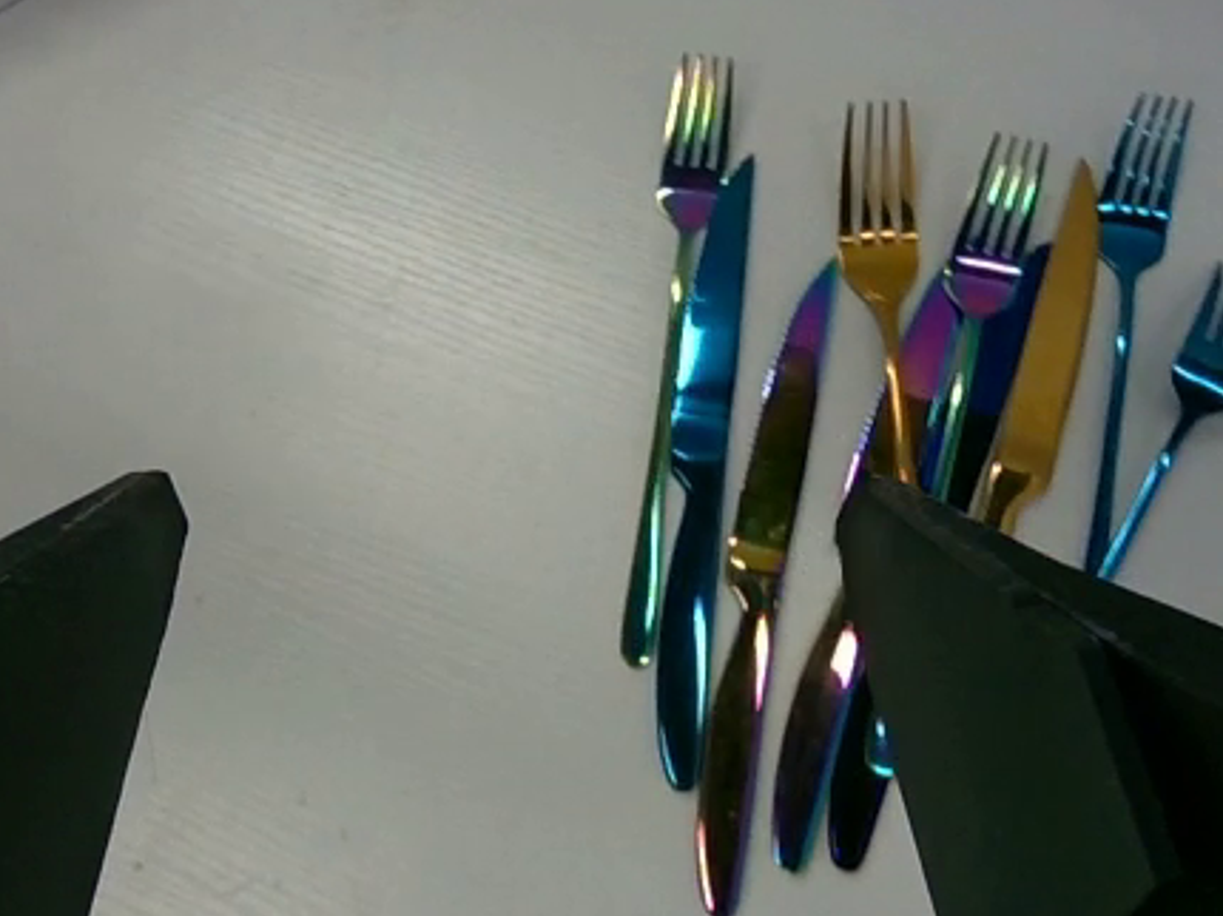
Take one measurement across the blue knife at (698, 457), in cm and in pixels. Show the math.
True size ≈ 20.2 cm
Opposite edges: (670, 782), (723, 182)
Size in pixels = √((723 − 670)² + (782 − 182)²) = 602 px
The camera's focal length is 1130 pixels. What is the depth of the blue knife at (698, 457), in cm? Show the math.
Distance from the camera = focal length × true size ÷ size in pixels = 1130 × 20.2 ÷ 602 = 37.9 cm
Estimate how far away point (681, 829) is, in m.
0.35
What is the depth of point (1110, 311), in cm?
37.1
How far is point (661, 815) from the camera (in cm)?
35.1
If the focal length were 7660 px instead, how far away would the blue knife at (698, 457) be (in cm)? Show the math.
Distance from the camera = focal length × true size ÷ size in pixels = 7660 × 20.2 ÷ 602 = 257.0 cm
